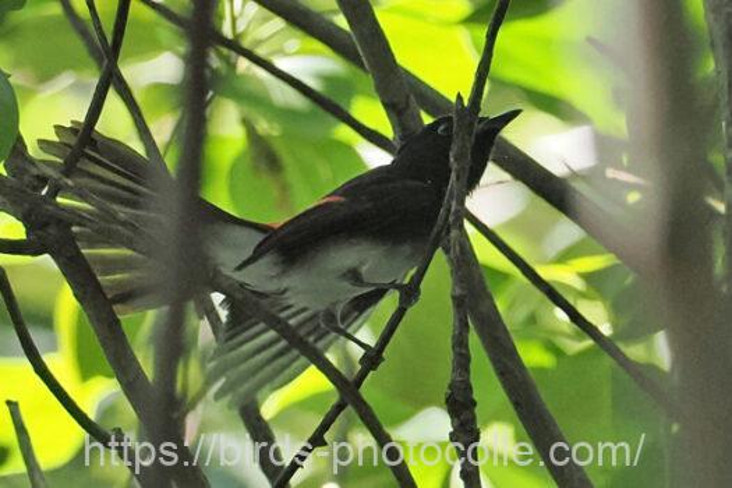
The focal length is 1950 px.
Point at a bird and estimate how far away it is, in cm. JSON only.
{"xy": [280, 257], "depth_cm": 50.7}
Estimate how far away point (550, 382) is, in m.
0.454
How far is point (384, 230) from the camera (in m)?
0.519
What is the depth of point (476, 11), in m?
0.462
